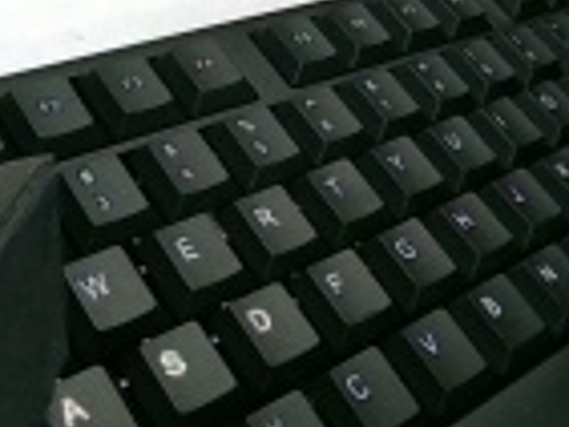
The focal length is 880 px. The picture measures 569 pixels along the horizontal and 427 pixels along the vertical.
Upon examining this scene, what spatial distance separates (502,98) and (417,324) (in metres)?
0.08

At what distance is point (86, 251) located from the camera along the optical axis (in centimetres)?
16.0

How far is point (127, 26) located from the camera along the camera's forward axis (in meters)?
0.23

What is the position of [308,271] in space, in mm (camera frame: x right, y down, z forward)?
(5, 11, 170)

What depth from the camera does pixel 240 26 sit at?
0.21 m

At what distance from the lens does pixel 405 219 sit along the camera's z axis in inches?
7.56

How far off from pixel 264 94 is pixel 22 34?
2.53 inches

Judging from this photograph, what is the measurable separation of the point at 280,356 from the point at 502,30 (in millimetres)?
137

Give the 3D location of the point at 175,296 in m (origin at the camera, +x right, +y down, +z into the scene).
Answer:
(-0.020, 0.015, 0.160)

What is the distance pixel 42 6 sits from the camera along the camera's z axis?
0.22 meters

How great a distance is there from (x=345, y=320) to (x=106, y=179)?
2.05 inches

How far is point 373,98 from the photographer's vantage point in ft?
0.67

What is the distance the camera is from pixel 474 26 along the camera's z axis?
0.792 feet

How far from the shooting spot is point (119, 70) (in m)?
0.18

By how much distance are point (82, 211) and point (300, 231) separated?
1.68 inches

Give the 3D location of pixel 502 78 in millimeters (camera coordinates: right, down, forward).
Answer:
(56, -35, 227)

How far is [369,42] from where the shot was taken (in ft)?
0.71

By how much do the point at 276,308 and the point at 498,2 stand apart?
0.14 m
